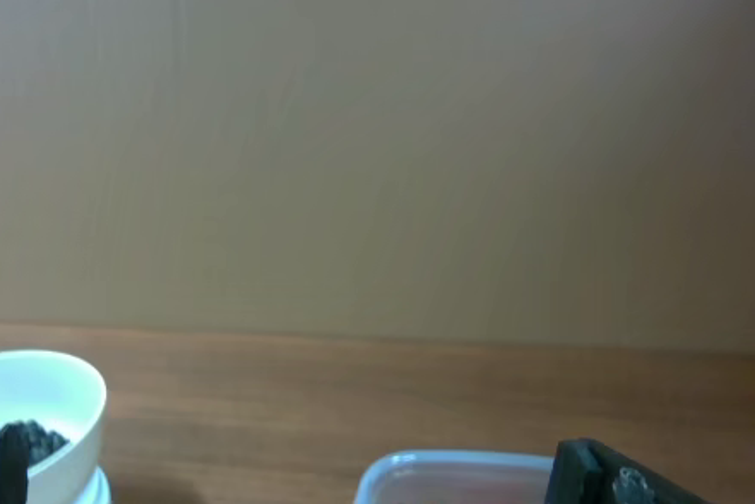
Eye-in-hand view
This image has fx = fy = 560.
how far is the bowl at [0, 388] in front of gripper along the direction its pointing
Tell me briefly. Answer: Around 10.8 in to go.
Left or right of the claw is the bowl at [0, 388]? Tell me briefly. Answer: Left, judging by the image.
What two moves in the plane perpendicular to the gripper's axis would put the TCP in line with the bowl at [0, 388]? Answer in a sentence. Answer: Move the gripper 9.1 in to the left and 7.7 in down.
